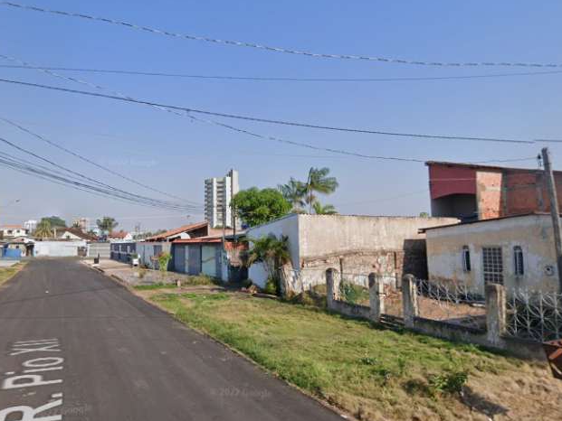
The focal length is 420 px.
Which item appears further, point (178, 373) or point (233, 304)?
point (233, 304)

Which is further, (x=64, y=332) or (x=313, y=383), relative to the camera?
(x=64, y=332)

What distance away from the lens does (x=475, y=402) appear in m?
7.03

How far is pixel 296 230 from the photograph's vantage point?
20.5m

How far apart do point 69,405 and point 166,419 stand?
6.05 ft

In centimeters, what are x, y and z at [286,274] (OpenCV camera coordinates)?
(26, 312, 2046)

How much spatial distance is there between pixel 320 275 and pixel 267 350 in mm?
10588

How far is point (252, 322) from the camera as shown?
1401cm

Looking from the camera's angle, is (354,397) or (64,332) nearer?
(354,397)

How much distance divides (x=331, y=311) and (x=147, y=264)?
32.6 meters

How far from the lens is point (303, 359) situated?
9335mm

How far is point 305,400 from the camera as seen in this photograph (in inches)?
284

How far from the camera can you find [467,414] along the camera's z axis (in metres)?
6.60

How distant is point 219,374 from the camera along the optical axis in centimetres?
859

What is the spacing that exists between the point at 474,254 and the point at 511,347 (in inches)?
357

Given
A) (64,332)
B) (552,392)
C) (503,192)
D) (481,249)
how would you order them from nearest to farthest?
(552,392) < (64,332) < (481,249) < (503,192)

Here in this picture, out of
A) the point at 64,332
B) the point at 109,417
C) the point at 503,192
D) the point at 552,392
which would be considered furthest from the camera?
the point at 503,192

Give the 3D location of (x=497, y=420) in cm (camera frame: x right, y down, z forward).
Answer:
(334, 325, 644)

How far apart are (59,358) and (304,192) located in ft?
96.1

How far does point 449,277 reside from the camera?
772 inches

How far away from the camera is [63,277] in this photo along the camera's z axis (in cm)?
3352

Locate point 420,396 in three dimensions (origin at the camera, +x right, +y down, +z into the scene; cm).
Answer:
(241, 322, 722)

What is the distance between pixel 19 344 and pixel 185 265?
2612 cm
